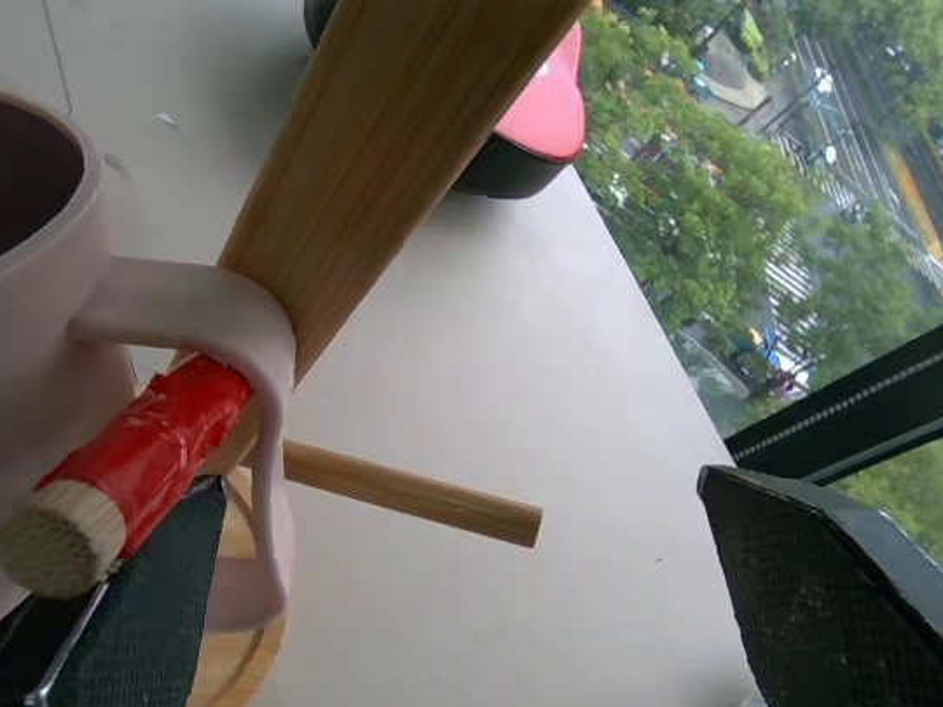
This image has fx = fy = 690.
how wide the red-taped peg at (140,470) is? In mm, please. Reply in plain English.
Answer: Probably around 10 millimetres.
